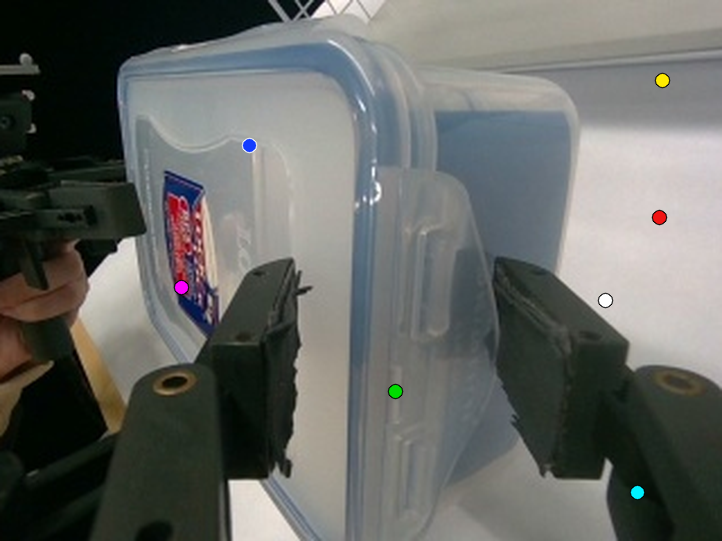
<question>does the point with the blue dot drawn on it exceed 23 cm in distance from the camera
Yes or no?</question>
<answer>no</answer>
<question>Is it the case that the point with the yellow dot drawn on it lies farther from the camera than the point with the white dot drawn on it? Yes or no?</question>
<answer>yes</answer>
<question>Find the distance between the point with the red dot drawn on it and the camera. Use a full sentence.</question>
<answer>From the lens, the point with the red dot drawn on it is about 18.5 cm away.</answer>
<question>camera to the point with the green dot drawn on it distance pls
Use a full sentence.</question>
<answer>Measured from the camera, the point with the green dot drawn on it is 9.0 cm away.</answer>
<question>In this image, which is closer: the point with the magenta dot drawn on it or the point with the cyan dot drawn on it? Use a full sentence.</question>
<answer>Of the point with the magenta dot drawn on it and the point with the cyan dot drawn on it, the one in front from the camera's view is the point with the cyan dot drawn on it.</answer>
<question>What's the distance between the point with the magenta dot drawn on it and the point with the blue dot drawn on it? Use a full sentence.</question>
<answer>Straight-line distance, the point with the magenta dot drawn on it to the point with the blue dot drawn on it: 11.1 cm.</answer>
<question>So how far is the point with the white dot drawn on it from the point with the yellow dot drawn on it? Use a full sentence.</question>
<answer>Measured point to point, the point with the white dot drawn on it and the point with the yellow dot drawn on it are 11.3 cm apart.</answer>
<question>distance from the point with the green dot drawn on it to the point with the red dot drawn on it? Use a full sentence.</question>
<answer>The point with the red dot drawn on it lies at a distance from the point with the green dot drawn on it of about 14.8 cm.</answer>
